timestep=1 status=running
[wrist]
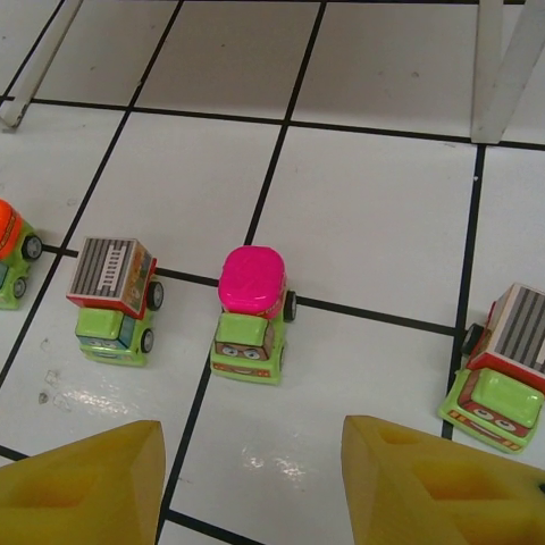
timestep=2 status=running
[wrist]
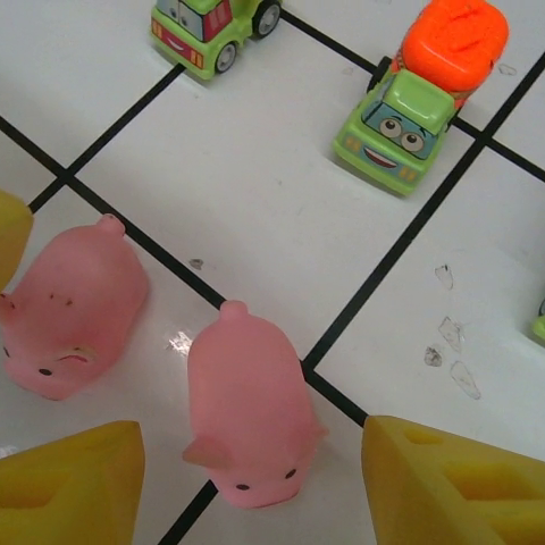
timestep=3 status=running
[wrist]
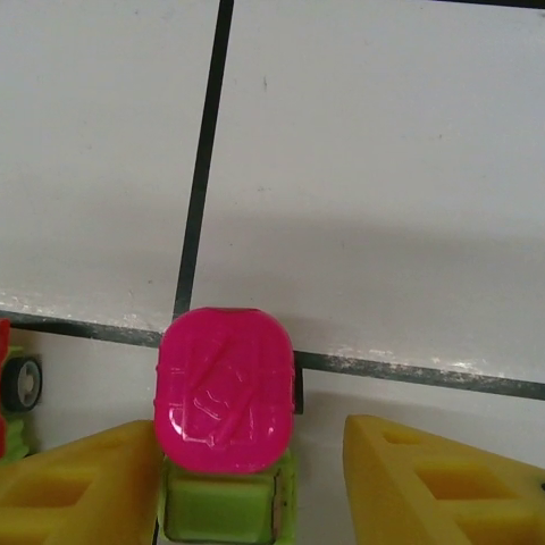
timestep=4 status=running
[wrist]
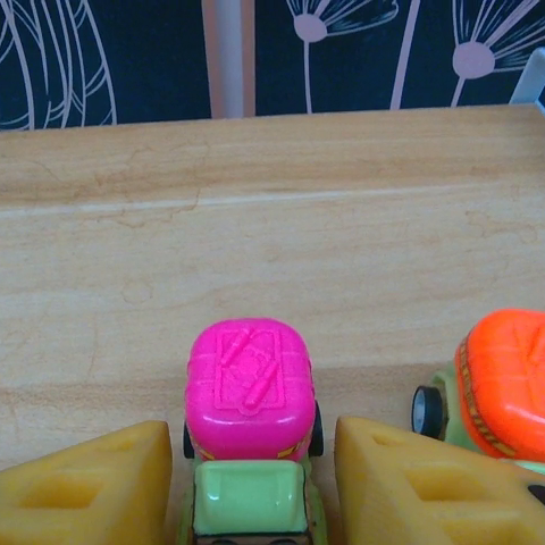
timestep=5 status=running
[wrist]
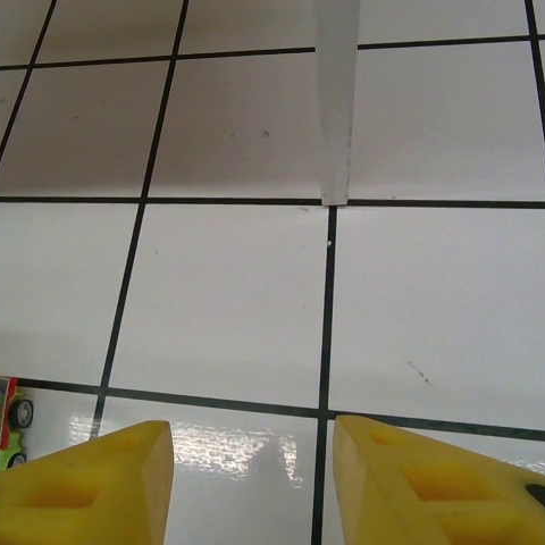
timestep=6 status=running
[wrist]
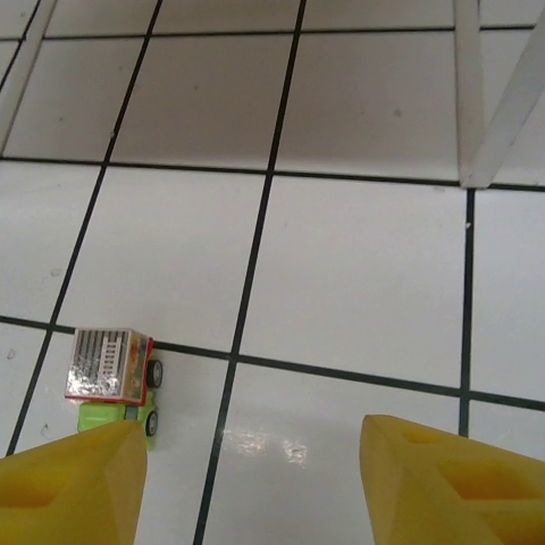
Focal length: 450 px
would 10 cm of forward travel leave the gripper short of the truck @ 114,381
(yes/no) No
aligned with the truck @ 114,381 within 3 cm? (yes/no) No
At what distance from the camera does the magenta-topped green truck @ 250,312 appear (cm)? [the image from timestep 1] 17.5
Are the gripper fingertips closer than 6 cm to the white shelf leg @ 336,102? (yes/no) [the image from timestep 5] No
